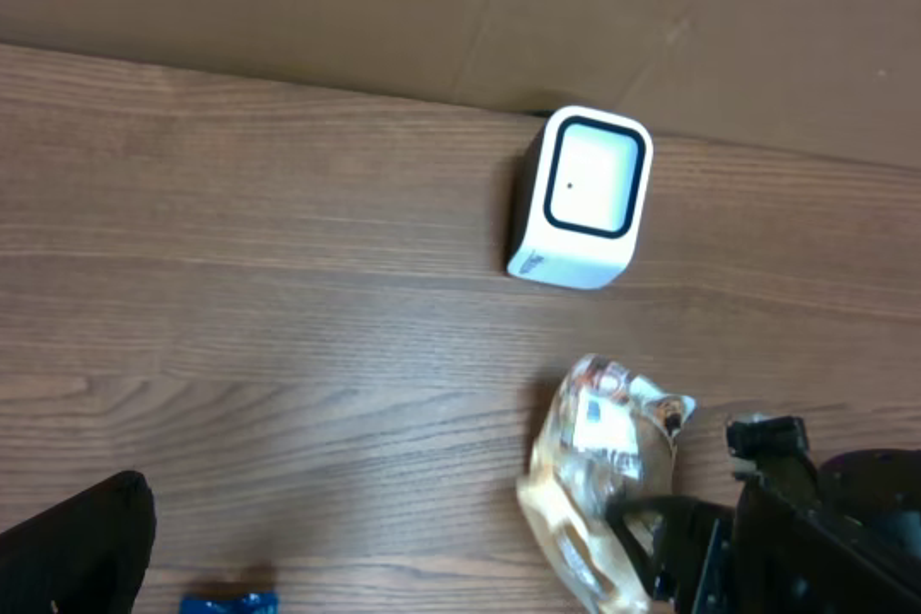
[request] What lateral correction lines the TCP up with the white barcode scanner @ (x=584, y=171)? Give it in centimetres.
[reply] Best guess: 11.0 cm right.
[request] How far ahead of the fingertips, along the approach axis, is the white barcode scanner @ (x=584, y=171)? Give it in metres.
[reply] 0.349 m more.
